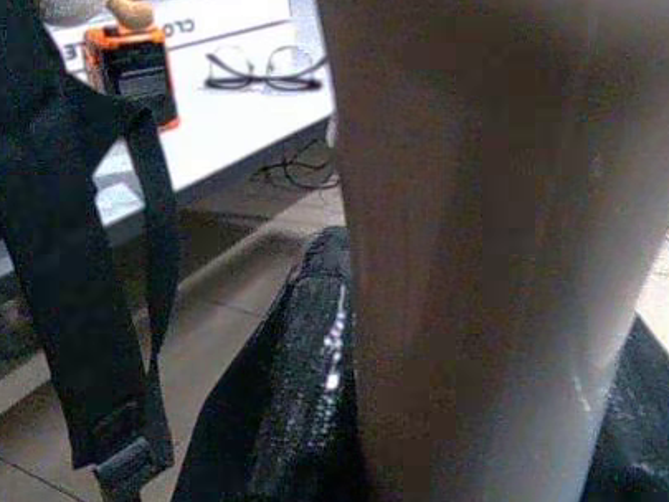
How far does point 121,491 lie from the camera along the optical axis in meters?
0.351

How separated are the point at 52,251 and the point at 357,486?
0.771 ft

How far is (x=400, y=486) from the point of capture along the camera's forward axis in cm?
5.9

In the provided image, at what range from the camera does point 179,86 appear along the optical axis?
700 mm

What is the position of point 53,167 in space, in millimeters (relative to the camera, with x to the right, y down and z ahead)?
(-106, -32, 261)

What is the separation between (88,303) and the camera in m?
0.288

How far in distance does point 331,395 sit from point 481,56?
3.2 centimetres

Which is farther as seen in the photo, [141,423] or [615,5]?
[141,423]

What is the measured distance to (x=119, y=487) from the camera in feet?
1.146

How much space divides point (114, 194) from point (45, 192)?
176 millimetres

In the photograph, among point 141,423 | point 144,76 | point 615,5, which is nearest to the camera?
point 615,5

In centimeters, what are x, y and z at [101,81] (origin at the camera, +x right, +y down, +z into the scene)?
(-18.3, -13.4, 53.6)

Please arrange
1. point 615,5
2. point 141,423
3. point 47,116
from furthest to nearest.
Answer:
point 141,423
point 47,116
point 615,5

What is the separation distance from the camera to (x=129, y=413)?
33.2 cm

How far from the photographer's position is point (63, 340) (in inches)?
11.19

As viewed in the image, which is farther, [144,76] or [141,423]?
[144,76]

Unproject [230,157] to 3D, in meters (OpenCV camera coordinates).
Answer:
(-0.075, -0.068, 0.492)

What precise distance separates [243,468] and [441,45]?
0.126 ft

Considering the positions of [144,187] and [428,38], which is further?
[144,187]

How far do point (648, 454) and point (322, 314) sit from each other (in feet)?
0.105

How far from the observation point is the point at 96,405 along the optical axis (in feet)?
1.026

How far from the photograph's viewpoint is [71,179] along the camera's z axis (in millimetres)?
268
